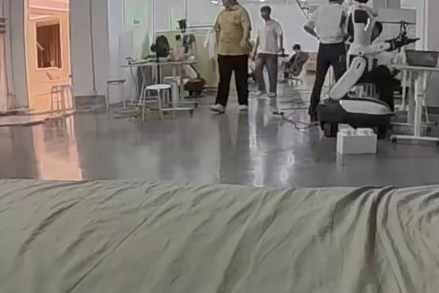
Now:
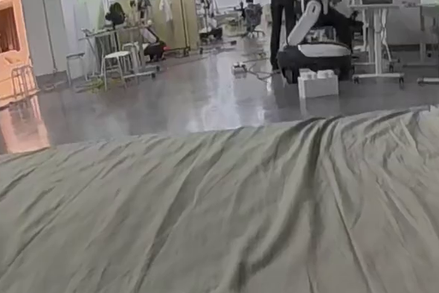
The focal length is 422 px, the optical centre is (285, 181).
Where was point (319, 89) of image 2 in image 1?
[357, 146]
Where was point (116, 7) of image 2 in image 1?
[161, 39]
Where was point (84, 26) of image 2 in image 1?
[128, 53]
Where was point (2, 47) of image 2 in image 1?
[44, 62]
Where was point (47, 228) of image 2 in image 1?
[93, 275]
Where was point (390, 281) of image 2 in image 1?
out of view
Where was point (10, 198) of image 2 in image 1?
[51, 232]
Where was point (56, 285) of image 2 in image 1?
out of view
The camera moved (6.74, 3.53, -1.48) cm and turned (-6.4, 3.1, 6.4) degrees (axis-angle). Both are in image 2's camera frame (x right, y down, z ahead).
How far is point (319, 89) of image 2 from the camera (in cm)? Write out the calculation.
In image 1: (357, 146)
Lens distortion: small
Without the rotation = (357, 146) rotated by (6.4, -3.1, -6.4) degrees = (328, 92)
Disparity in x = 328 - 319 = 9 px, too small to triangulate
Estimated depth: about 344.2 cm
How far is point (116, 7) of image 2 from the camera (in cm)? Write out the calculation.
In image 1: (161, 39)
Lens distortion: too large to triangulate
Estimated depth: about 557.3 cm
